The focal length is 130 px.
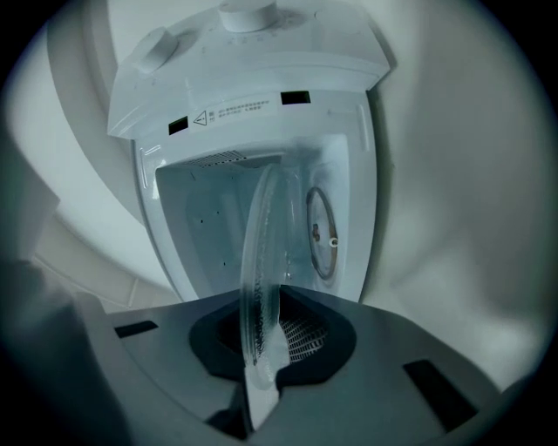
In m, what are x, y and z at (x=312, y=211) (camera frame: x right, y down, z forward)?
(0.067, -0.022, 0.255)

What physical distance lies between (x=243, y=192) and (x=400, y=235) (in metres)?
0.34

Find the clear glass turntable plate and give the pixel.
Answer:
(261, 261)

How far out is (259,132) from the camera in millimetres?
91

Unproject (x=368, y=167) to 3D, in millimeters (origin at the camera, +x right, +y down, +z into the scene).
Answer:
(77, -47, 95)

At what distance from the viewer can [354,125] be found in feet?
0.28

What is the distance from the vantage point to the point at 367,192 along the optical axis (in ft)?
0.33

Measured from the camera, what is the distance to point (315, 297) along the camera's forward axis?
85mm

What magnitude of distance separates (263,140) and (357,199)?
0.308ft

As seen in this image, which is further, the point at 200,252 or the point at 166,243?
the point at 200,252

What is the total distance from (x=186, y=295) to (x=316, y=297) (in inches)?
6.56

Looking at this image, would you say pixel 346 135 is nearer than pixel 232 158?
Yes

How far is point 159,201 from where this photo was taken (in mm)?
106

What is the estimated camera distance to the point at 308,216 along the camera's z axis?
0.29 metres

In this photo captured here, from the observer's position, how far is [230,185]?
309 millimetres

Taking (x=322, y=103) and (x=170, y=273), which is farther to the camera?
(x=170, y=273)

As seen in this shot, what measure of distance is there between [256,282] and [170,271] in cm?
13.1

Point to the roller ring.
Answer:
(322, 233)

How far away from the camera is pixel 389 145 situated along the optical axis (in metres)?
0.09
